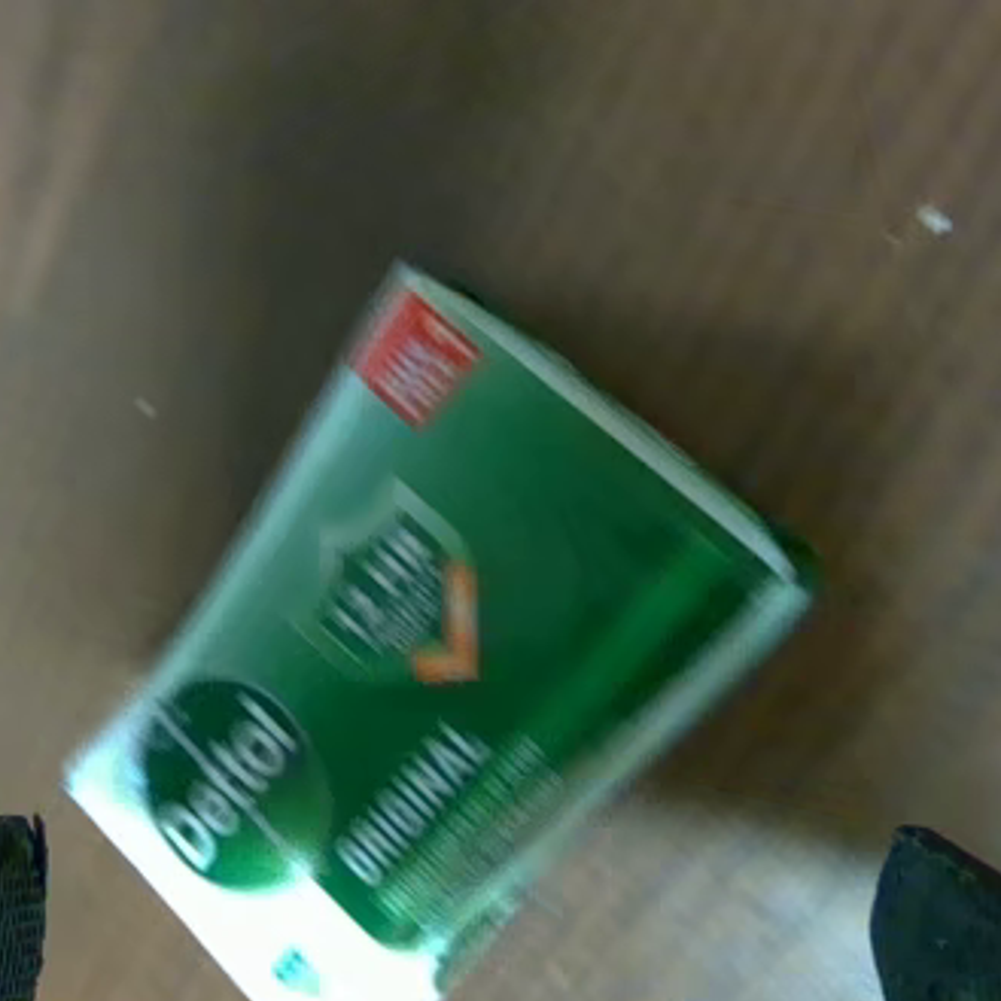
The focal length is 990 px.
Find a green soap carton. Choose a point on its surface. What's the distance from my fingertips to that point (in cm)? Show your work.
Where the fingertips would meet: pixel (454, 905), depth ≈ 9.5 cm
Green soap carton: pixel (503, 591), depth ≈ 10.3 cm
Forward = object depth − fingertip depth = 10.3 − 9.5 = 0.8 cm
Right of the fingertips ≈ 0.5 cm
Down from the fingertips ≈ -3.0 cm
Distance = √(forward² + right² + down²) = √(0.8² + 0.5² + (-3.0)²) = 3.1 cm
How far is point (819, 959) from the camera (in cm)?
12.2
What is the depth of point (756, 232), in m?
0.117
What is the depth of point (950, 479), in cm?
11.1
